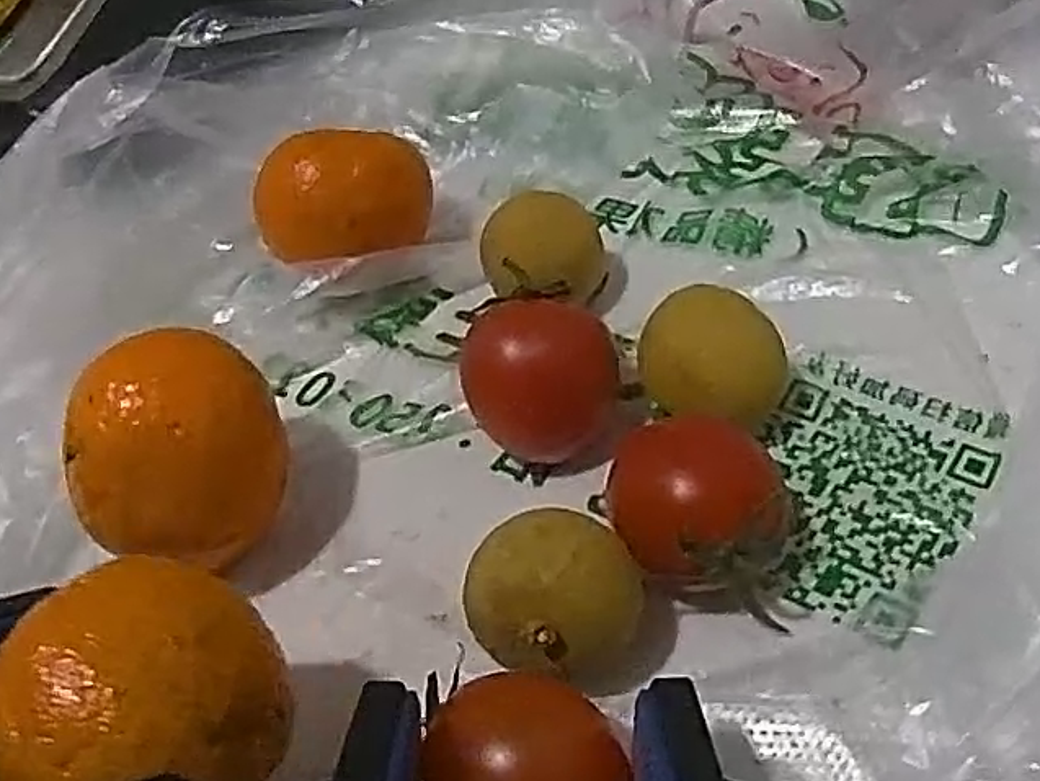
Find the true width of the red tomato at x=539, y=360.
around 27mm
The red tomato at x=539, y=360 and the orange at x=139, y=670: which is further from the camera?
the red tomato
